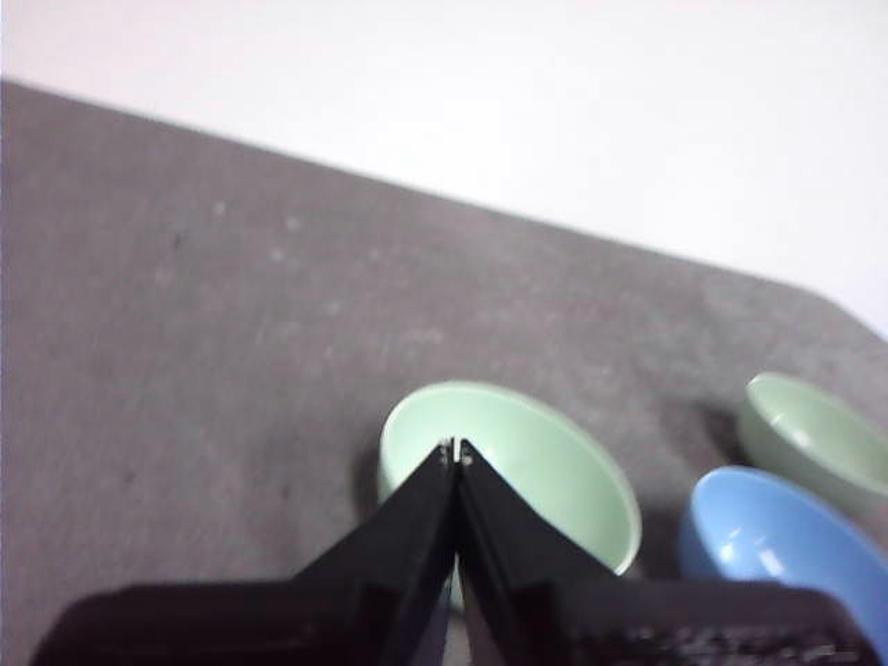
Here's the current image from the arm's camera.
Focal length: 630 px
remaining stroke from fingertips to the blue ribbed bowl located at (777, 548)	8.8 inches.
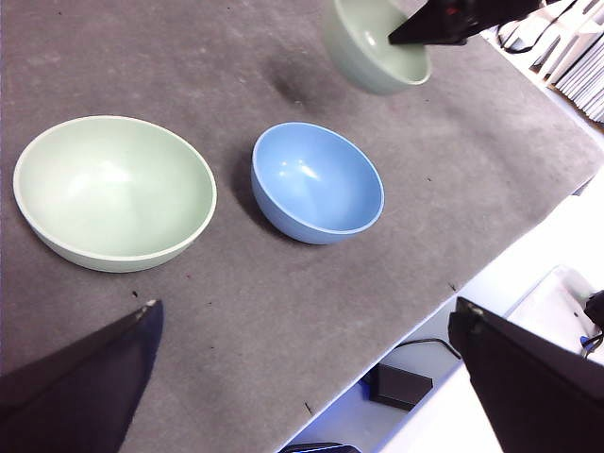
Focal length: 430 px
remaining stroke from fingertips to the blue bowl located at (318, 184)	13.6 inches.
